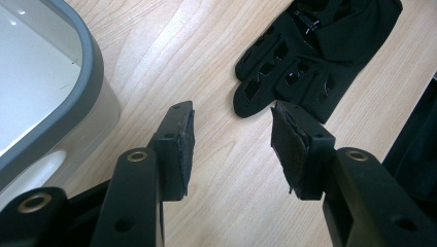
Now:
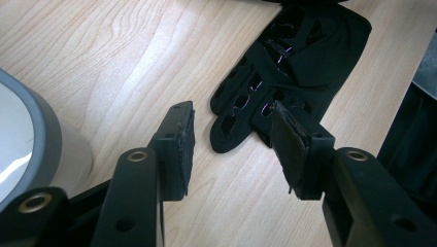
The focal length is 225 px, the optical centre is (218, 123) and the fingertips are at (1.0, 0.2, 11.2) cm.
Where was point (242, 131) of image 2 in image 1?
[265, 97]
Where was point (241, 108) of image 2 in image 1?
[266, 75]
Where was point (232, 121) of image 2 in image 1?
[256, 86]
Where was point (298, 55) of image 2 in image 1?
[325, 28]
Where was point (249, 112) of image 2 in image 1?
[274, 79]
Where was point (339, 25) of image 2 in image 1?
[370, 2]
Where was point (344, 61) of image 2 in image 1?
[371, 39]
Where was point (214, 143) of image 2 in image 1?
[237, 106]
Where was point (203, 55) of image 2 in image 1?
[230, 22]
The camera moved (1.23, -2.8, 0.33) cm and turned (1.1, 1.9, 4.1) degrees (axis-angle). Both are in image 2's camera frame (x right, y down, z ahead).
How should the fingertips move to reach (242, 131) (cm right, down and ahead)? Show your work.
In image 1: (265, 97)
Lens distortion: small
Corrected for the turn = (265, 97) rotated by (-1.1, -1.9, -4.1) degrees = (255, 99)
Disparity in y = 99 - 131 = -32 px
Pixels from centre = 99 - 123 = -24 px
Depth = (focal length * move down - pixels from centre * move ahead) / disparity = (225 * (-2.8) - (-24) * 0.33) / (-32) = (-630 - (-7.92)) / (-32) = -622.08 / (-32) = 19.4 cm
Right of the camera = (x - centre x) * depth / focal length = (242 - 218) * 19.4 / 225 = 2.1 cm
Down from the camera = (y - centre y) * depth / focal length = (131 - 123) * 19.4 / 225 = 0.7 cm
From the fingertips = (right, down, depth) - fingertips = (2.1, 0.7, 19.4) - (1.0, 0.2, 11.2) = (1.1, 0.5, 8.2) cm
Is that point where the fingertips would close? no
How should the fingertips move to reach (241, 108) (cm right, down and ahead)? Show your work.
In image 1: (266, 75)
Lens distortion: small
Corrected for the turn = (266, 75) rotated by (-1.1, -1.9, -4.1) degrees = (255, 77)
Disparity in y = 77 - 108 = -31 px
Pixels from centre = 77 - 123 = -46 px
Depth = (focal length * move down - pixels from centre * move ahead) / disparity = (225 * (-2.8) - (-46) * 0.33) / (-31) = (-630 - (-15.18)) / (-31) = -614.82 / (-31) = 19.8 cm
Right of the camera = (x - centre x) * depth / focal length = (241 - 218) * 19.8 / 225 = 2.0 cm
Down from the camera = (y - centre y) * depth / focal length = (108 - 123) * 19.8 / 225 = -1.3 cm
From the fingertips = (right, down, depth) - fingertips = (2.0, -1.3, 19.8) - (1.0, 0.2, 11.2) = (1.0, -1.5, 8.6) cm
Is that point where the fingertips would close? no
